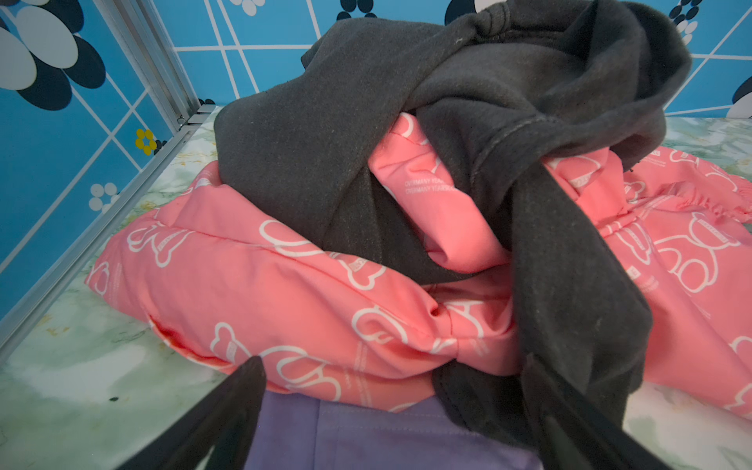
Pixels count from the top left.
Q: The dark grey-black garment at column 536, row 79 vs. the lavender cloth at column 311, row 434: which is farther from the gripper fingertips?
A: The dark grey-black garment.
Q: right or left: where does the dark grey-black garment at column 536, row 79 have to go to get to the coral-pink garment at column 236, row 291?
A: Left.
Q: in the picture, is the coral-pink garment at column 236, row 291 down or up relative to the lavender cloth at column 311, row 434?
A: Up.
